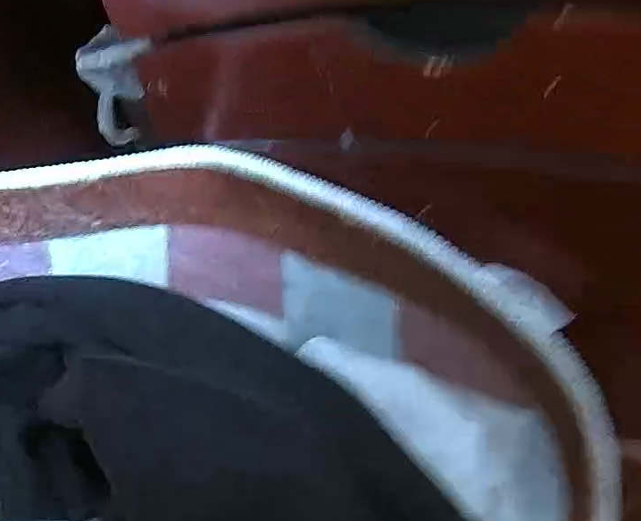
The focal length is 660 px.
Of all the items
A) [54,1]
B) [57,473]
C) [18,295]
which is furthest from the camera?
[54,1]

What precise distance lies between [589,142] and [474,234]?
2.72 inches

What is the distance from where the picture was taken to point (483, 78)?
235 millimetres

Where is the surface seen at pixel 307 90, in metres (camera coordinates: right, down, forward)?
(-0.005, -0.076, 0.288)

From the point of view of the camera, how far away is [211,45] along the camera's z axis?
0.986 feet

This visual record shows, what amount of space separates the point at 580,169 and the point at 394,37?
0.279 ft

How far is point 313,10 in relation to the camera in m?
0.261

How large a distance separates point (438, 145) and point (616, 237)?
0.255 ft

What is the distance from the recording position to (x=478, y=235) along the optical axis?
0.273m

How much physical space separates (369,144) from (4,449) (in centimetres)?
18.9

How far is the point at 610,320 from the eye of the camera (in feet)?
0.828

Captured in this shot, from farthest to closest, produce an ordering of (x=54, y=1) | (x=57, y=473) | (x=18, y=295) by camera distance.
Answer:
(x=54, y=1), (x=18, y=295), (x=57, y=473)

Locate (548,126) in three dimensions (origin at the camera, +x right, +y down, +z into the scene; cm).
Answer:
(8.2, -5.2, 22.9)

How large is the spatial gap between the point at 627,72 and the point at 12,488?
0.791 ft

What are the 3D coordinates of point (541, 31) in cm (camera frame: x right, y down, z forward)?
(7.5, -8.2, 21.2)

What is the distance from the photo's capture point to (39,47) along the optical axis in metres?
0.728

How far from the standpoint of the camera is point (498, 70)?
230 mm

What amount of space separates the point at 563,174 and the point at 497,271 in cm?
4.8

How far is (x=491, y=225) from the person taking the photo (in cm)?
26.7

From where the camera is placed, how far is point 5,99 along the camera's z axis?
0.740 meters

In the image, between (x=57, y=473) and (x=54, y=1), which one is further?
(x=54, y=1)
